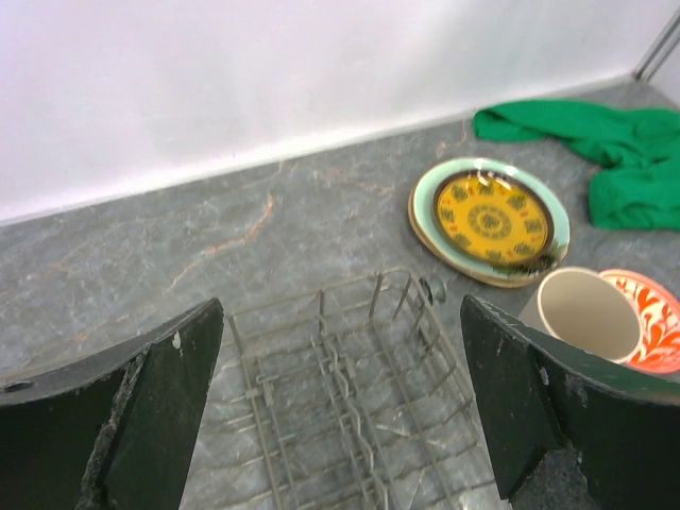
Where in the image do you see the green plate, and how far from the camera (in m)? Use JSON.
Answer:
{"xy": [426, 201], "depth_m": 0.519}

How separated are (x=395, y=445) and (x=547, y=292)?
0.20m

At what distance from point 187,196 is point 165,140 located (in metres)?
0.07

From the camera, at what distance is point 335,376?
421 millimetres

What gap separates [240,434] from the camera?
384 millimetres

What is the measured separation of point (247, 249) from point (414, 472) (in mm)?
300

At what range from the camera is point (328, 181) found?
1.873 feet

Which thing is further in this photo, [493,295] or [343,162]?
[343,162]

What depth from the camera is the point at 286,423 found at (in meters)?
0.39

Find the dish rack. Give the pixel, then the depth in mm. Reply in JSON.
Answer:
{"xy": [345, 408], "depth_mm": 405}

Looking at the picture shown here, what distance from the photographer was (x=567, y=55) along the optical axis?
2.317ft

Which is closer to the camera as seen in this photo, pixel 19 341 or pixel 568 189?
pixel 19 341

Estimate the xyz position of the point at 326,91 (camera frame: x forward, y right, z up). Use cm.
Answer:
(56.0, -2.6, 22.2)

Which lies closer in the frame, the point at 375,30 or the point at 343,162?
the point at 375,30

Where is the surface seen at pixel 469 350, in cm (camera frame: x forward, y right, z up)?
(14.0, 4.1, -3.2)

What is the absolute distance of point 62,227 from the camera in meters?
0.49

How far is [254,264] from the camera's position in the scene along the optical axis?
1.600ft

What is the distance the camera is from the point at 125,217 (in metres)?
0.51

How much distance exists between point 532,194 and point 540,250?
8.6cm
